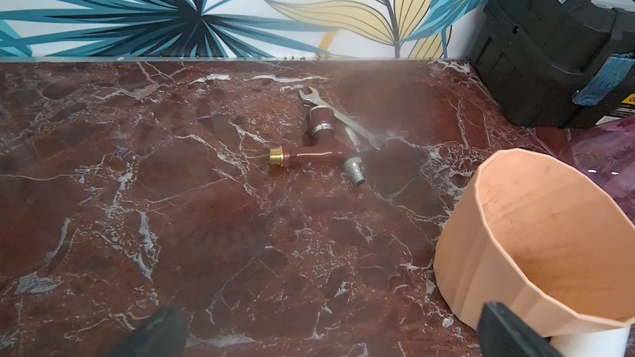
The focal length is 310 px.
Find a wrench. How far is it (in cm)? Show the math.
Location: (353, 125)
Edges: (308, 93), (380, 142)
Span in pixels = sqrt((380 - 308)**2 + (142 - 93)**2) = 87 px
Physical span ~ 12.5 cm
Depth = focal length * physical span / span in pixels = 310 * 12.5 / 87 = 44.5 cm
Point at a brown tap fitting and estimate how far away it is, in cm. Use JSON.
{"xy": [328, 150], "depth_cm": 38.2}
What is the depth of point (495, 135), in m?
0.486
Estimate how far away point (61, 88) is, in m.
0.396
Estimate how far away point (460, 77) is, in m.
0.572
